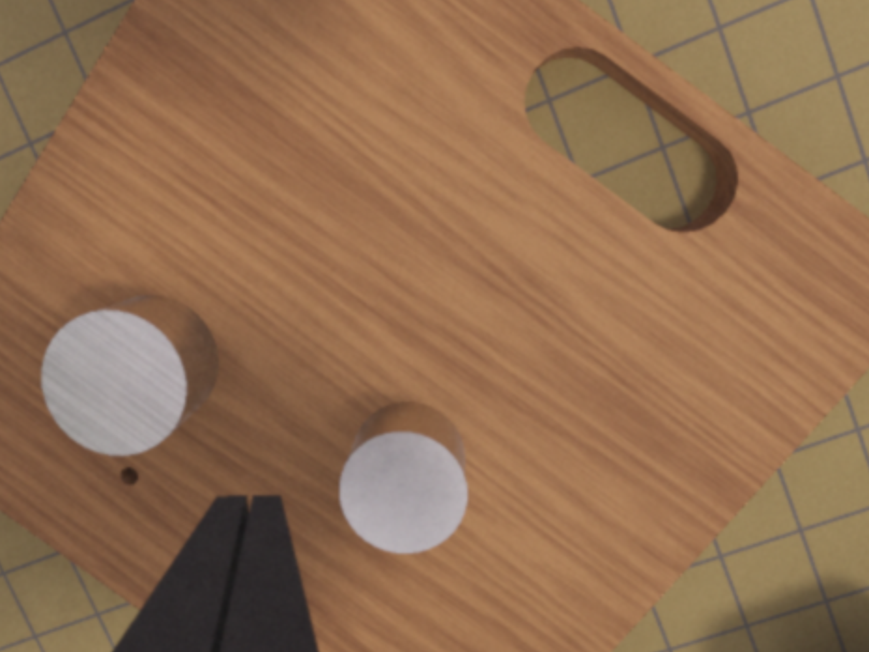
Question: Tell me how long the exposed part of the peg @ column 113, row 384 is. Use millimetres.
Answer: 21

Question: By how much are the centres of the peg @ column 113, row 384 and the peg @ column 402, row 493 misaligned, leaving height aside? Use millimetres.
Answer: 62

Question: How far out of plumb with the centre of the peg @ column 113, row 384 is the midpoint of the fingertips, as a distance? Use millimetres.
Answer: 39

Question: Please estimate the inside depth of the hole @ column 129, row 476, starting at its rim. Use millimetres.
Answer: 6

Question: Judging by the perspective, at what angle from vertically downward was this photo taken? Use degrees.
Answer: 11

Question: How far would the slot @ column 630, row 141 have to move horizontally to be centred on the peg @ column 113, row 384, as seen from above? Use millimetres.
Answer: 114

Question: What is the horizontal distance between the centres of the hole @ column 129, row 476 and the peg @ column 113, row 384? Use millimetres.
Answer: 29

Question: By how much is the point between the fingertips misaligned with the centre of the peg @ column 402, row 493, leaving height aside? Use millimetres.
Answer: 23

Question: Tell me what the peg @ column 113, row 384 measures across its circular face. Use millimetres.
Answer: 30

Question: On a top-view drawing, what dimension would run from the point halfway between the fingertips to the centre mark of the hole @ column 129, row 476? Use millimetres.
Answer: 49

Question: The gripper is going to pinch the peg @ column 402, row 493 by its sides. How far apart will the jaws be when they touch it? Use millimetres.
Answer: 25

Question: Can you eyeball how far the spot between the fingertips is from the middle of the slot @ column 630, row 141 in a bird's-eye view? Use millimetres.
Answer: 88

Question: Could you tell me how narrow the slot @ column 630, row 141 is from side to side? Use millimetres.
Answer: 21

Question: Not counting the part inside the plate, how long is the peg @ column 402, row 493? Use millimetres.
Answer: 21

